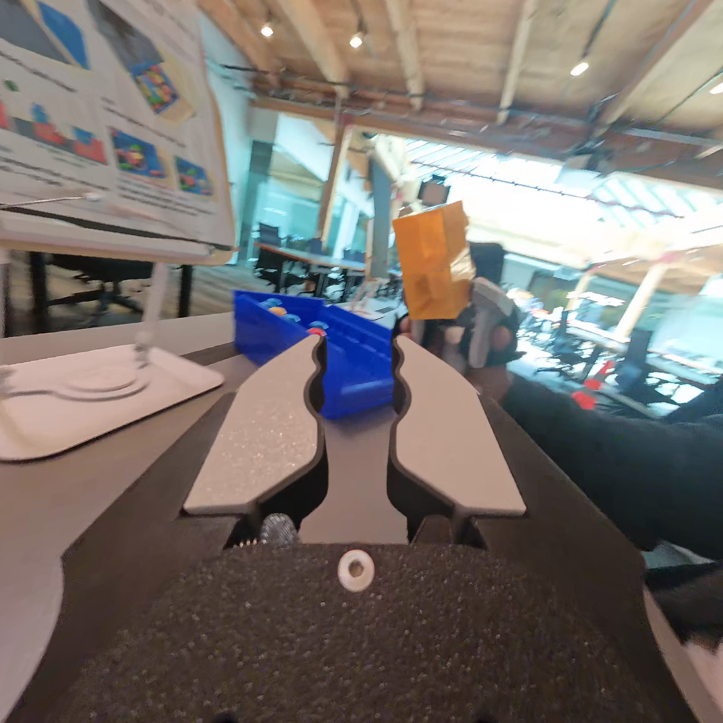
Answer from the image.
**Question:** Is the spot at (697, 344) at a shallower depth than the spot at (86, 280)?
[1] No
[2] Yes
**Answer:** [1] No

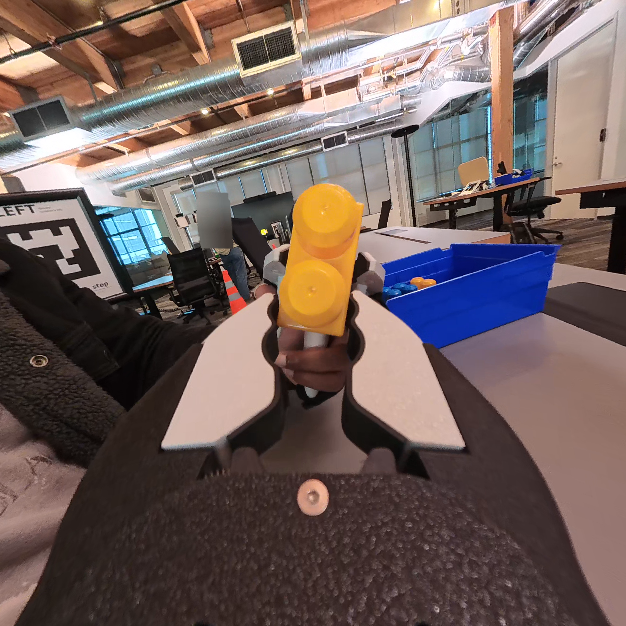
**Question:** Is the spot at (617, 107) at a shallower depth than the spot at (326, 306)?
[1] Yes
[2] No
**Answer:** [2] No

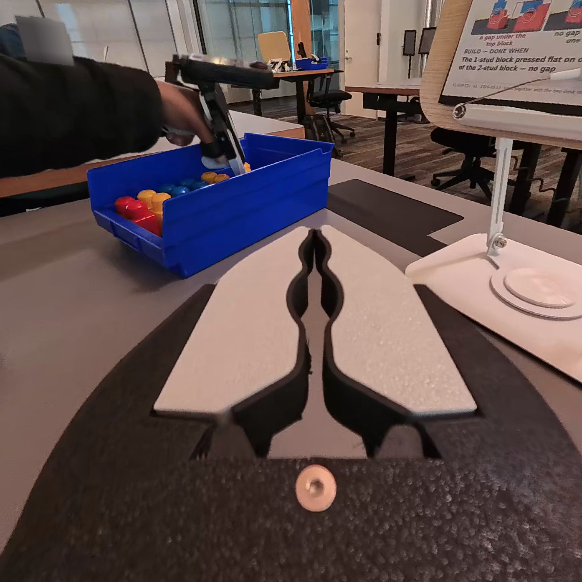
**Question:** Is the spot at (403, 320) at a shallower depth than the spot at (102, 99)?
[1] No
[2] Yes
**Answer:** [2] Yes

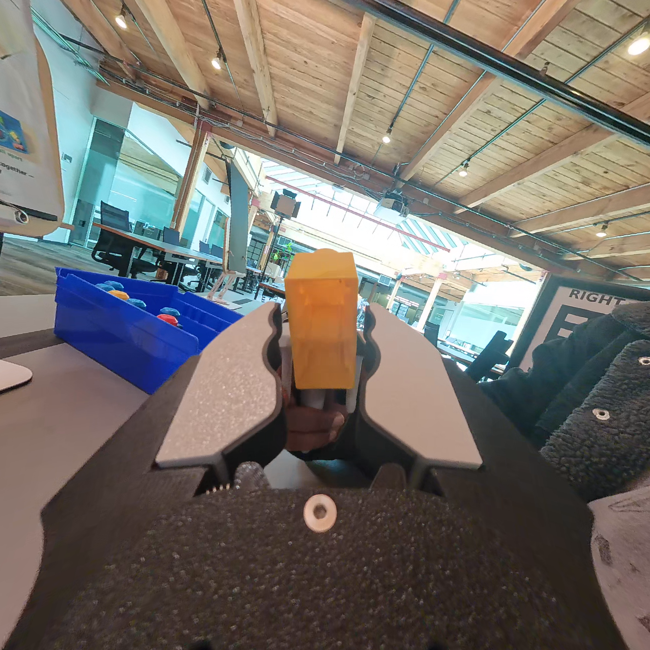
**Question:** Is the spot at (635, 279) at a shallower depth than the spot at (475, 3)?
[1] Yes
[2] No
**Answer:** [2] No

